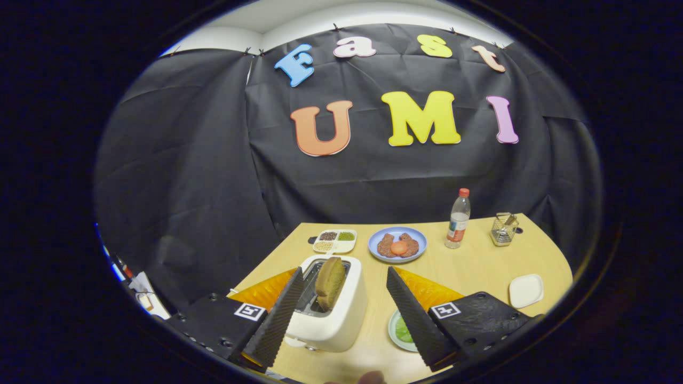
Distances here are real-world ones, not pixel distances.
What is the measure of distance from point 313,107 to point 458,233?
917 millimetres

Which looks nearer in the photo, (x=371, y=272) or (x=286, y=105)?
(x=371, y=272)

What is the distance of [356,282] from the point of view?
258mm

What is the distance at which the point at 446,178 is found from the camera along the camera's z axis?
0.742 m

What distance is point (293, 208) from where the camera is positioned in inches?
38.22

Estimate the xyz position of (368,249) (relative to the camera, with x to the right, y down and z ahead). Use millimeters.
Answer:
(80, 227, 601)

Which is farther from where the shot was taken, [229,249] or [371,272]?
[229,249]

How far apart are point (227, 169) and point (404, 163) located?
2.885 ft

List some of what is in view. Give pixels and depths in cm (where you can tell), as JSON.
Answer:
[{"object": "wire holder", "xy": [503, 229]}, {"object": "white divided tray", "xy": [334, 241], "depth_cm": 64.6}, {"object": "white toaster", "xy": [333, 320], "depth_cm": 17.6}, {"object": "plastic bottle", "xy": [458, 218], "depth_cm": 45.9}, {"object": "small green plate", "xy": [397, 332]}, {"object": "small white square dish", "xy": [525, 290]}]

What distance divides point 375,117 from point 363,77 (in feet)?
0.876

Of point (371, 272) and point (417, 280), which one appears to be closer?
point (417, 280)

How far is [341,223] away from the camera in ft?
3.092

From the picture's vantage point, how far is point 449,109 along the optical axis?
2.044ft

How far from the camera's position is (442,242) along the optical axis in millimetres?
550

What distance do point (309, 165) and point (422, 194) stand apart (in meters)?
0.607

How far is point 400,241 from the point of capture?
0.568 meters

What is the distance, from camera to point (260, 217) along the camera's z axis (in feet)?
2.963

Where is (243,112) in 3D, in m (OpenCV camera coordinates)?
(-0.592, -0.545, 0.734)
